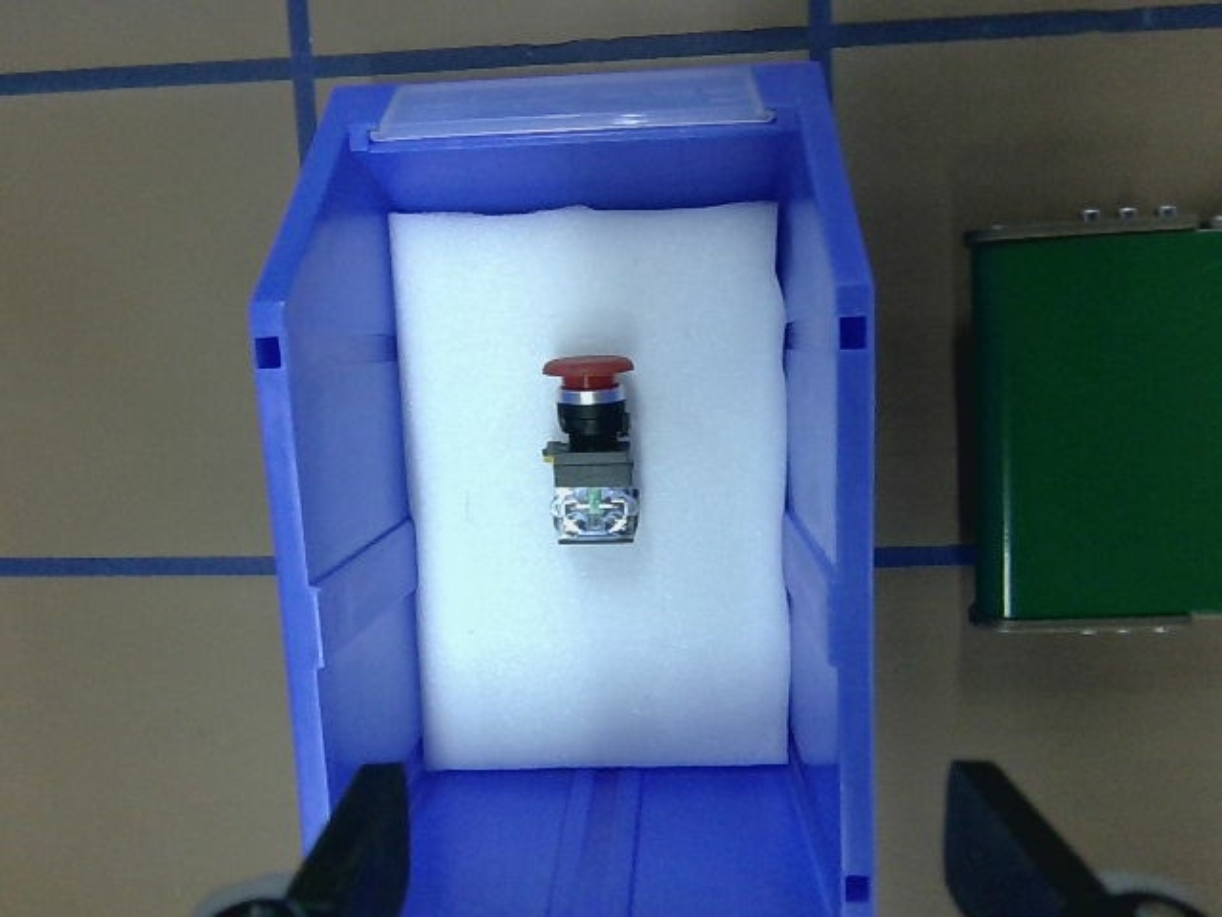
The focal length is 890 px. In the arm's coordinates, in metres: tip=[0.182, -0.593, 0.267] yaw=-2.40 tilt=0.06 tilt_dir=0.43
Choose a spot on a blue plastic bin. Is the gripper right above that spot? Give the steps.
Blue plastic bin: at (642, 841)
Going straight down, the gripper lands at: (678, 538)
Offset right in the picture ~ -0.017 m
Offset up in the picture ~ -0.118 m
Picture right, in the arm's axes = (cos(yaw), sin(yaw)) = (cos(-2.40), sin(-2.40)) = (-0.737, -0.675)
Picture up, in the arm's axes = (-sin(yaw), cos(yaw)) = (0.675, -0.737)
Move = offset right * picture right + offset up * picture up = -0.017 * (-0.737, -0.675) + (-0.118) * (0.675, -0.737) = (-0.067, 0.098) m
Goal = tip + move = (0.182, -0.593) + (-0.067, 0.098) = (0.115, -0.495) m
Length of the move = sqrt((-0.067)**2 + 0.098**2) = 0.119 m
Lined up (within 0.02 m)? 0.119 >= 0.02, so no
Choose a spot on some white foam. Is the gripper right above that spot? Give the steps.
White foam: at (569, 654)
Going straight down, the gripper lands at: (678, 538)
Offset right in the picture ~ -0.051 m
Offset up in the picture ~ -0.055 m
Picture right, in the arm's axes = (cos(yaw), sin(yaw)) = (cos(-2.40), sin(-2.40)) = (-0.737, -0.675)
Picture up, in the arm's axes = (-sin(yaw), cos(yaw)) = (0.675, -0.737)
Move = offset right * picture right + offset up * picture up = -0.051 * (-0.737, -0.675) + (-0.055) * (0.675, -0.737) = (0.000, 0.075) m
Goal = tip + move = (0.182, -0.593) + (0.000, 0.075) = (0.182, -0.518) m
Length of the move = sqrt(0.000**2 + 0.075**2) = 0.075 m
Lined up (within 0.02 m)? 0.075 >= 0.02, so no
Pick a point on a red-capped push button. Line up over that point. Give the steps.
Red-capped push button: at (583, 373)
Going straight down, the gripper lands at: (678, 538)
Offset right in the picture ~ -0.038 m
Offset up in the picture ~ 0.074 m
Picture right, in the arm's axes = (cos(yaw), sin(yaw)) = (cos(-2.40), sin(-2.40)) = (-0.737, -0.675)
Picture up, in the arm's axes = (-sin(yaw), cos(yaw)) = (0.675, -0.737)
Move = offset right * picture right + offset up * picture up = -0.038 * (-0.737, -0.675) + 0.074 * (0.675, -0.737) = (0.078, -0.029) m
Goal = tip + move = (0.182, -0.593) + (0.078, -0.029) = (0.260, -0.622) m
Length of the move = sqrt(0.078**2 + (-0.029)**2) = 0.083 m
Lined up before moving (within 0.02 m)? 0.083 >= 0.02, so no
